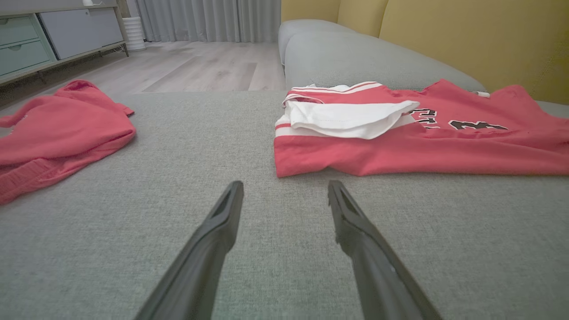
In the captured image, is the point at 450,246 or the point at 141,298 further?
the point at 450,246

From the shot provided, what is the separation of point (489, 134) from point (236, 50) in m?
2.936

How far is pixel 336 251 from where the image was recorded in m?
0.148

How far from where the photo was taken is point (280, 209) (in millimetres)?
172

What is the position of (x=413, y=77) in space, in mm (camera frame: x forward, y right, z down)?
(602, 362, -261)

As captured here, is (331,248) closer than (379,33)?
Yes

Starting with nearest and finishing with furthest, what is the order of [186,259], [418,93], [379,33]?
[186,259] → [418,93] → [379,33]

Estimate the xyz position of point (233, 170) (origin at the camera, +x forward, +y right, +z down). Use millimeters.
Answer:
(206, -49, 0)

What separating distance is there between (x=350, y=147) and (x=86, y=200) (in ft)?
0.770

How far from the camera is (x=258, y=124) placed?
0.275 m

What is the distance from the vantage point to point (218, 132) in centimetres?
26.0

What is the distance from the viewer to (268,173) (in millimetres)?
202

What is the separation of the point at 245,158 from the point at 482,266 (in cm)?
20.6

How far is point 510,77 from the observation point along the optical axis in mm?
588

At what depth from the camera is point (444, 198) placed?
0.594ft

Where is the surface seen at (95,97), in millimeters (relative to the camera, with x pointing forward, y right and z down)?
(271, -244, -95)

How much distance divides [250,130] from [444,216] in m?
0.210

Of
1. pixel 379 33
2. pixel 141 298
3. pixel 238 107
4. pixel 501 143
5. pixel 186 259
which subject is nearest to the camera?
pixel 186 259

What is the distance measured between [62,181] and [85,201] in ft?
0.158

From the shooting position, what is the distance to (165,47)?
9.076ft

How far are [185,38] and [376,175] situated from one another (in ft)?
12.828

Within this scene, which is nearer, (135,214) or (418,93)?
(135,214)

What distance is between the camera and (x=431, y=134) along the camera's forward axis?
0.759 feet
